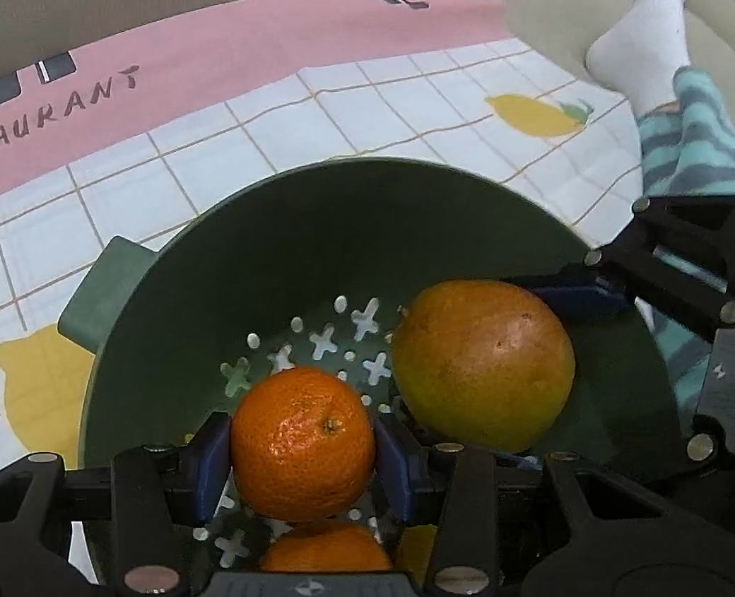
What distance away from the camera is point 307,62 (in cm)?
31.0

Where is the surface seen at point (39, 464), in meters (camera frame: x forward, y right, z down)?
(0.085, -0.064, 0.033)

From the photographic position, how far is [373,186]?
0.181 meters

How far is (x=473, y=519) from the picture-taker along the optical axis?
0.251 feet

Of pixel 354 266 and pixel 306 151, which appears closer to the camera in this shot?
pixel 354 266

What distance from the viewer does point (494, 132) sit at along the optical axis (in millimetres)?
330

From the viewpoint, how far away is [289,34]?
32.3cm

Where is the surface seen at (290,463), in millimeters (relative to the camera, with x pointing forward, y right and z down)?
(128, -19, 42)

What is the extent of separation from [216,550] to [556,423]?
5.74 inches

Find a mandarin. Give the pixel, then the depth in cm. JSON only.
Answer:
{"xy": [303, 442], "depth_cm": 12.9}

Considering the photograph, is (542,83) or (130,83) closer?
(130,83)

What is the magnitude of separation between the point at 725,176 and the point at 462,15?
24.1 centimetres

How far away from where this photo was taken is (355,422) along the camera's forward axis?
0.139 m

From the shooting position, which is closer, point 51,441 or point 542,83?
point 51,441

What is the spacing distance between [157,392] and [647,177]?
12.58 inches

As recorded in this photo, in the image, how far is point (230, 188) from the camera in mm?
252

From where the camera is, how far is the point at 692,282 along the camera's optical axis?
136mm

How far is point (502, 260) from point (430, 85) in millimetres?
188
